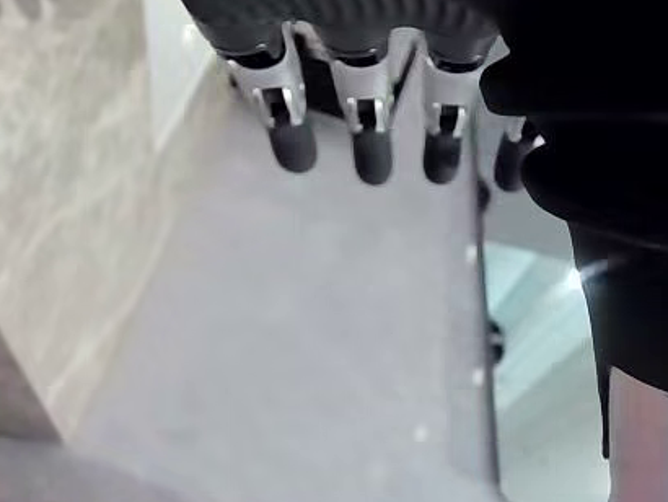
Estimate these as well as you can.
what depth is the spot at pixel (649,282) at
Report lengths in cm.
Depth: 5.3 centimeters.

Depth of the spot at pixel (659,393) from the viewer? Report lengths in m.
Roughly 0.060 meters from the viewpoint.

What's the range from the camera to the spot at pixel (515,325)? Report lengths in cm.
That's 46.7 centimeters.

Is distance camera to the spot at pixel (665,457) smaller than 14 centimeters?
Yes

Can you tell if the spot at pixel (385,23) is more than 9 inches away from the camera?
No

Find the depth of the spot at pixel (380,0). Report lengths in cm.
Depth: 8.4 centimeters.

